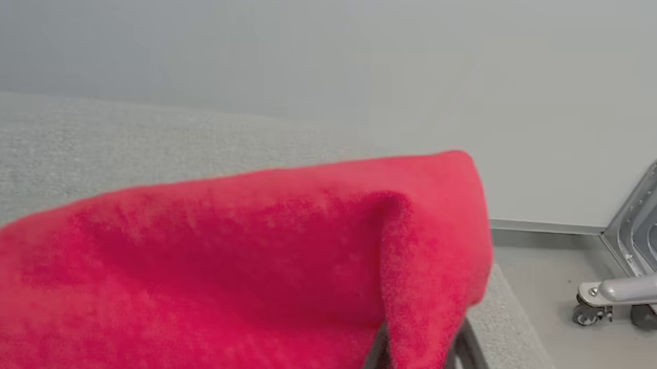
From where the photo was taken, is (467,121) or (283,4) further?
(467,121)

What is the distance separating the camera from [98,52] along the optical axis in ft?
1.926

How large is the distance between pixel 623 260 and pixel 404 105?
1.466ft

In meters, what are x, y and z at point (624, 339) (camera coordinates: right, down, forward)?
(0.431, 0.220, 0.682)

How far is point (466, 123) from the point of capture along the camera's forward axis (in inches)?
26.62

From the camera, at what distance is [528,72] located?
0.639 metres

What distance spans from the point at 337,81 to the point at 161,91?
18.9 centimetres

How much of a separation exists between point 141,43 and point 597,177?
2.044ft

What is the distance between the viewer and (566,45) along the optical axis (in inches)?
24.40

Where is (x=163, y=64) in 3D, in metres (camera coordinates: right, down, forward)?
(-0.167, -0.120, 0.600)

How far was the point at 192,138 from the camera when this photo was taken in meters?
0.311

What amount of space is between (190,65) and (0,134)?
1.124 ft

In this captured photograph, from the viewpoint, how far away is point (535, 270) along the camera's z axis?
74.1 centimetres

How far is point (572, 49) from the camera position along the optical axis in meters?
0.624

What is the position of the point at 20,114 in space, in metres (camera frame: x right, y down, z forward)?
(-0.150, -0.032, 0.292)

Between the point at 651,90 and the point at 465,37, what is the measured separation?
282mm

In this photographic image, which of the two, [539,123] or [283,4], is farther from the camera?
[539,123]

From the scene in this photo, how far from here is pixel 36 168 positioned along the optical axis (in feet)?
0.857

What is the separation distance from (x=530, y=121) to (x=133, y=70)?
47.0cm

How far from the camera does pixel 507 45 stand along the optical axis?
61.5 centimetres
